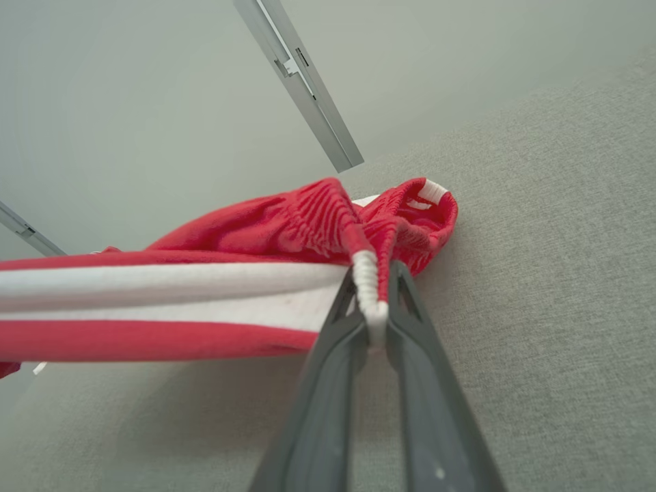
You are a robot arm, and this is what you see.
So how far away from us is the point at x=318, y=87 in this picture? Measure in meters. ~0.682 m.
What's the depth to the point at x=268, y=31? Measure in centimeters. ~63.5 cm.
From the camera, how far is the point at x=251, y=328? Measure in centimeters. ~11.9 cm.
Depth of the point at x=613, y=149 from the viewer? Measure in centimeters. ~21.5 cm.
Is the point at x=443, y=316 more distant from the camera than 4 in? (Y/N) Y.
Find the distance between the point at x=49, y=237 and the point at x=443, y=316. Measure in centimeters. ~132.2 cm.
